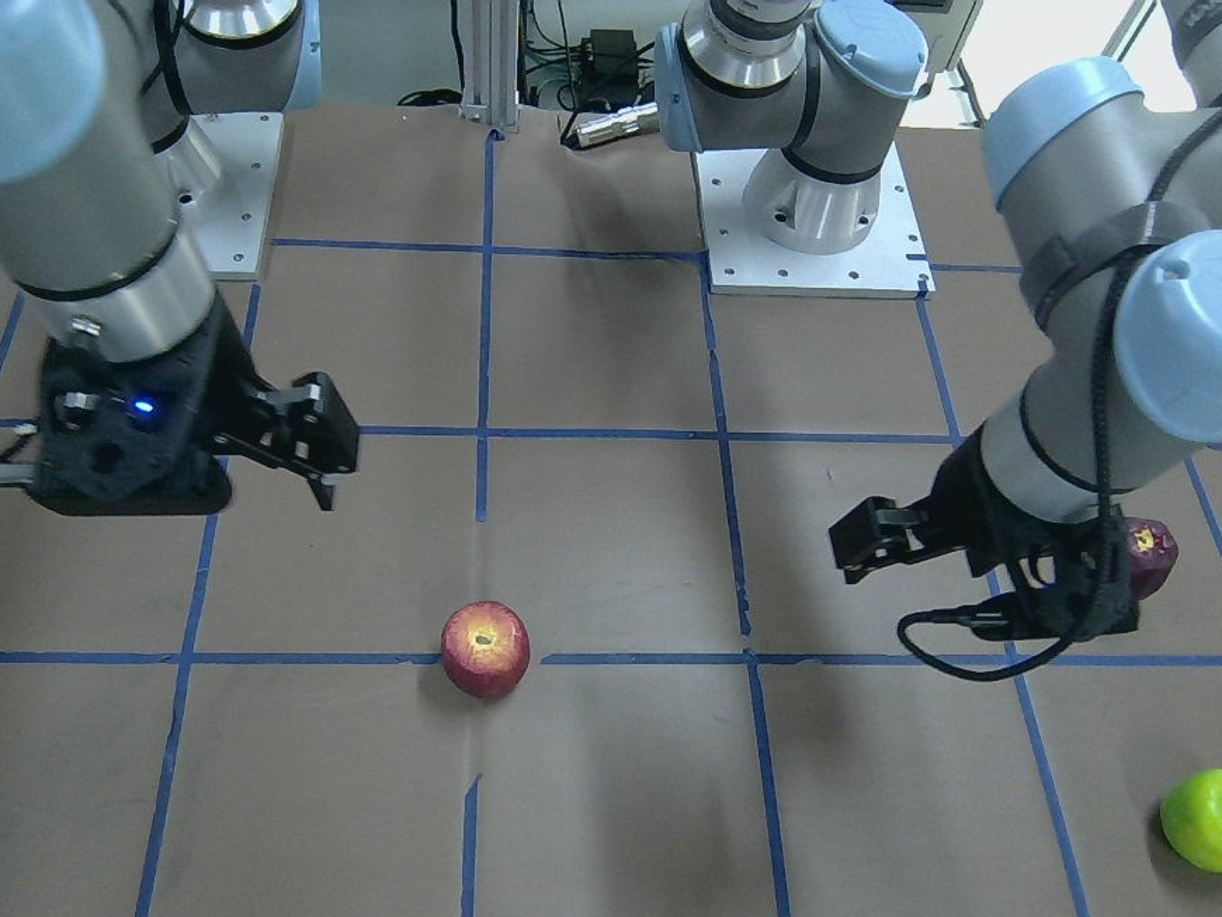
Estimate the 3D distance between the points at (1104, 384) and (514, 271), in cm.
75.0
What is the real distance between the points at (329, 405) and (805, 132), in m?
0.661
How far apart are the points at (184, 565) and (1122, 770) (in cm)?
83.6
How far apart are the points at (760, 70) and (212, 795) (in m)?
0.787
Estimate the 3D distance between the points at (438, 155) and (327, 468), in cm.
72.9
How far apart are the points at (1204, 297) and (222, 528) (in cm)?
77.3
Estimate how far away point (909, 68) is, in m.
0.923
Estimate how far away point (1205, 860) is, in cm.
75.8
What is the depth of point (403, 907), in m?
0.746
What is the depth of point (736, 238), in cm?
110.2
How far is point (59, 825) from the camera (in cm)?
76.9
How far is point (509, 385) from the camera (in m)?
0.998
